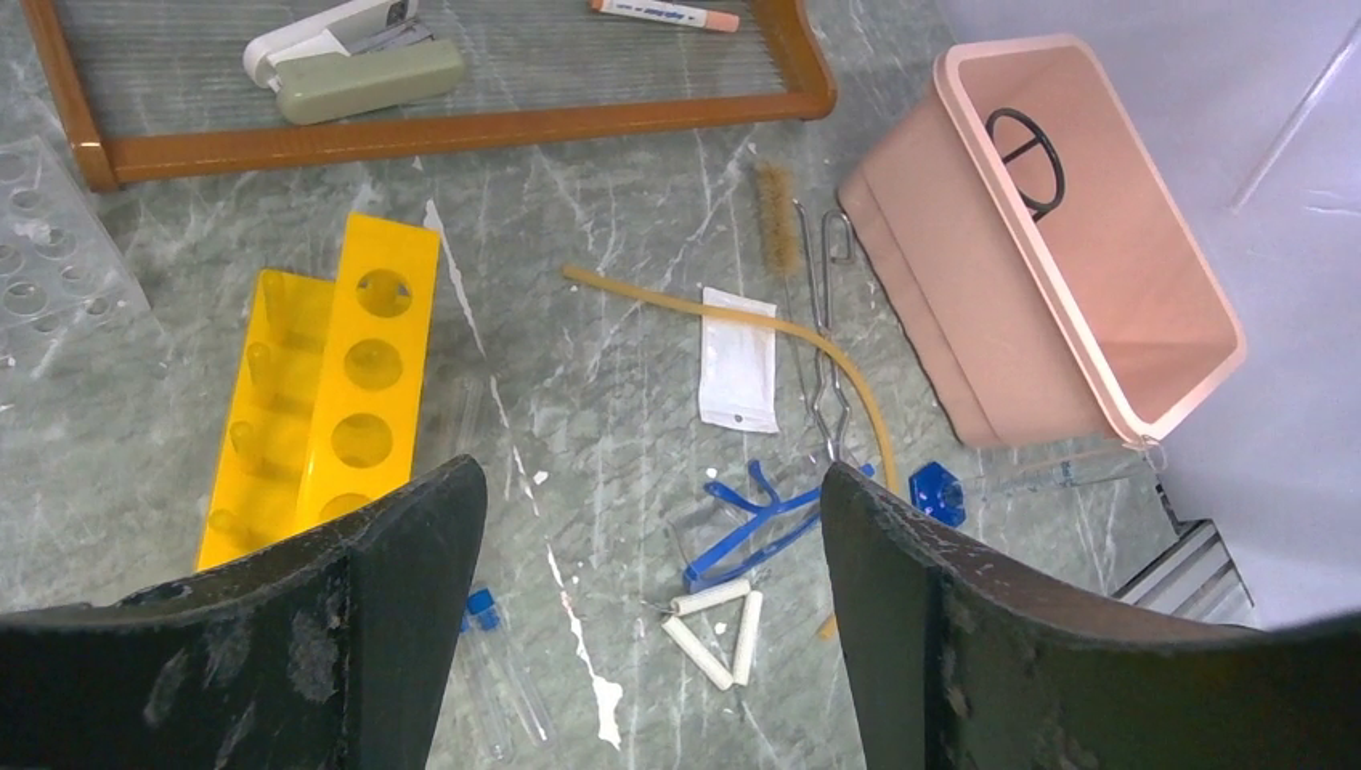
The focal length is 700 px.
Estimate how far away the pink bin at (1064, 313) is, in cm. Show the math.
Physical span ≈ 26.4 cm
Edge pixels: (934, 76), (1132, 441)
Apparent span = sqrt((1132 - 934)^2 + (441 - 76)^2) = 415 px
Distance = focal length * physical span / apparent span = 700 * 26.4 / 415 = 44.5 cm
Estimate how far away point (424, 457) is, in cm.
36.2
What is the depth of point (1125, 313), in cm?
58.8
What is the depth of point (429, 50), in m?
0.385
